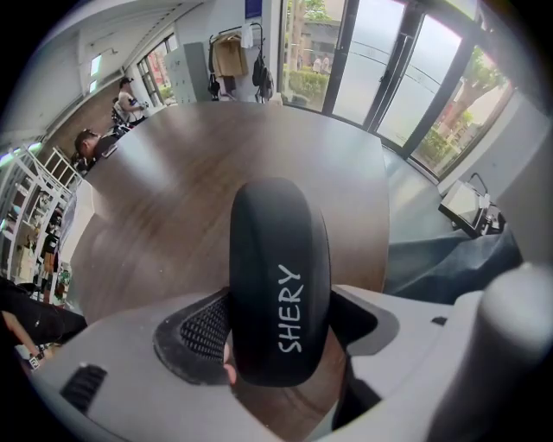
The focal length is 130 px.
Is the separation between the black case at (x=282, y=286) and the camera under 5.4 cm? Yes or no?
no
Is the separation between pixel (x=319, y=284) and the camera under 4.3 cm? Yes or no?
no
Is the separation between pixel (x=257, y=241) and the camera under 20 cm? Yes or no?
yes
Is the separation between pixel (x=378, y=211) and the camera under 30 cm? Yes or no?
yes
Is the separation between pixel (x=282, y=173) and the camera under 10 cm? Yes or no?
no
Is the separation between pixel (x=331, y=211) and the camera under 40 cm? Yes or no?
yes
